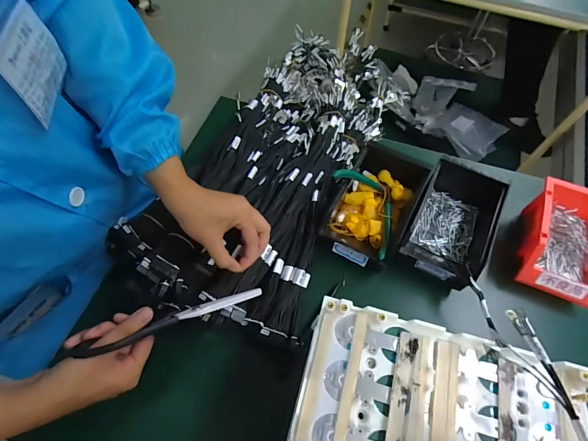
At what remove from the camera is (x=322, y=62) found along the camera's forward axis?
0.619 m

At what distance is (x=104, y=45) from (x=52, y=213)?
0.167 m

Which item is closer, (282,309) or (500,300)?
(282,309)

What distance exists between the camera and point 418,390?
0.285 meters

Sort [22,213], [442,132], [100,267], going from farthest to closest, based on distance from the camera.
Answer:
[442,132] > [100,267] > [22,213]

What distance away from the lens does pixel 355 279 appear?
1.625 ft

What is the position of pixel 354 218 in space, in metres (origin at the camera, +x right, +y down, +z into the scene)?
(0.091, -0.003, 0.511)

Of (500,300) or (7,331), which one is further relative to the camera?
(500,300)

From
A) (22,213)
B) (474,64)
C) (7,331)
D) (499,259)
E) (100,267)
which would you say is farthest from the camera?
(474,64)

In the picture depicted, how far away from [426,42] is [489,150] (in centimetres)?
120.4

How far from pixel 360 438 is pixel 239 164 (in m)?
0.372

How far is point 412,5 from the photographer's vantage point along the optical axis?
84.26 inches

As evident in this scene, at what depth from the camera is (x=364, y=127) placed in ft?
1.938

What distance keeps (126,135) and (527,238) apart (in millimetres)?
558

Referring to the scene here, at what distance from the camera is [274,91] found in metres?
0.577

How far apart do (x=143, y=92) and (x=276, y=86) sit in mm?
289

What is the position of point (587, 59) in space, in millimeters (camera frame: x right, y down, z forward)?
(1233, -676, 1430)

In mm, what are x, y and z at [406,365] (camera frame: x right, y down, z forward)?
(98, 127, 297)

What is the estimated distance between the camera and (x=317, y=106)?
0.586 m

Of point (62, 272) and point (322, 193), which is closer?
point (62, 272)

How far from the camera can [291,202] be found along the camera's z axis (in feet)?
1.637

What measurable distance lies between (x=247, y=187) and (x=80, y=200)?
22.2 centimetres

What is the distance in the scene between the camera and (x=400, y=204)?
53.6 cm
